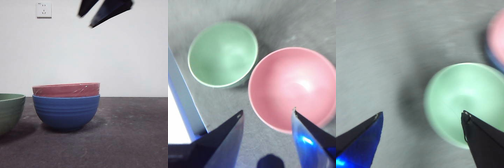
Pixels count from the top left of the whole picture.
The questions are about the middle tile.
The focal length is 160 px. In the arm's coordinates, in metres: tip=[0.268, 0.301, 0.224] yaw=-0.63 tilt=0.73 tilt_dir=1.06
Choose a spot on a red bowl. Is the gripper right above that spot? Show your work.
Red bowl: pixel (295, 87)
Spot straight below the gripper: (274, 126)
Gap right in the picture ≈ 0.040 m
Gap up in the picture ≈ 0.087 m
Picture right, in the arm's axes = (cos(yaw), sin(yaw)) = (cos(-0.63), sin(-0.63)) = (0.808, -0.589)
Picture up, in the arm's axes = (-sin(yaw), cos(yaw)) = (0.589, 0.808)
Move = gap right × picture right + gap up × picture up = 0.040 × (0.808, -0.589) + 0.087 × (0.589, 0.808) = (0.084, 0.047) m
Target = tip + move = (0.268, 0.301) + (0.084, 0.047) = (0.352, 0.348) m
Length of the move = √(0.084² + 0.047²) = 0.096 m
Lined up (within 0.02 m)? 0.096 ≥ 0.02, so no
